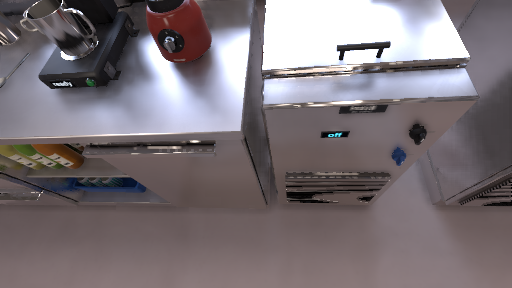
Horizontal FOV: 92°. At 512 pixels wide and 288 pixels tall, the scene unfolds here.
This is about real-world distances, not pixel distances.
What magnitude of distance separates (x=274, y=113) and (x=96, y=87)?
0.560m

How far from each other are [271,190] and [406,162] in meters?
0.760

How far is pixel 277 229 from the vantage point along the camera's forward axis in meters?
1.332

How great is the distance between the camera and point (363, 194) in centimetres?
111.4

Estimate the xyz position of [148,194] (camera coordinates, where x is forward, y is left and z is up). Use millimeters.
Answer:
(1399, 608, -286)

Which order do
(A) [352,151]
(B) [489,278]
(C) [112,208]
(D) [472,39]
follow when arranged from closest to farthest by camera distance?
(A) [352,151], (D) [472,39], (B) [489,278], (C) [112,208]

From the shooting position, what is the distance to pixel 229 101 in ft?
2.180

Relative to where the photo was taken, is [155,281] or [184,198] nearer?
[184,198]

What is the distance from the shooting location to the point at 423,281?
1.138 m

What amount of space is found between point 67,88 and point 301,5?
0.773m

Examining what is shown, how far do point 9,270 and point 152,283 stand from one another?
88.1 centimetres

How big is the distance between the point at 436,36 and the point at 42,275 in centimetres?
206.6

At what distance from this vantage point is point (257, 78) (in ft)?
3.200

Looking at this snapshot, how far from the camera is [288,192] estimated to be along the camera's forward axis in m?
1.145

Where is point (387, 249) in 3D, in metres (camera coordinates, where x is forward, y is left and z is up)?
(1.219, -0.648, -0.520)

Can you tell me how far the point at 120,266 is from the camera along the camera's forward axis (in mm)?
1344

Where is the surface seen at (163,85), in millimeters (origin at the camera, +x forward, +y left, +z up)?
(727, 272, 172)

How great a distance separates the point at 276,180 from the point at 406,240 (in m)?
0.753

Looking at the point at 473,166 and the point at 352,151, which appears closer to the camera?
the point at 352,151

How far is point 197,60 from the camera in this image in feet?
2.495

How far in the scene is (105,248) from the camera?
4.601 feet

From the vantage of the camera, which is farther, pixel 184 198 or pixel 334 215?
pixel 334 215

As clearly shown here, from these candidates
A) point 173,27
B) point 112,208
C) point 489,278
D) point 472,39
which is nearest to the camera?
point 173,27
